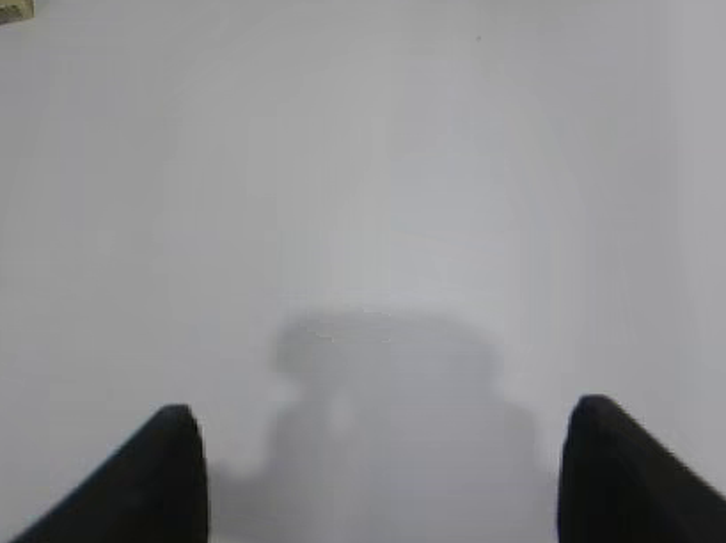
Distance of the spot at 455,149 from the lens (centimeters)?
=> 38.3 cm from the camera.
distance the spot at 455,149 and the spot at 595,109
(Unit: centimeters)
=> ~6.5 cm
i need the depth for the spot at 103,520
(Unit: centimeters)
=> Close to 8.8 cm.
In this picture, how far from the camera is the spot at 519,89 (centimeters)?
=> I'd estimate 39.3 cm.
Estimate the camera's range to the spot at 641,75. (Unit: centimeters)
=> It's roughly 39.0 cm from the lens.
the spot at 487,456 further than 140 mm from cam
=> yes
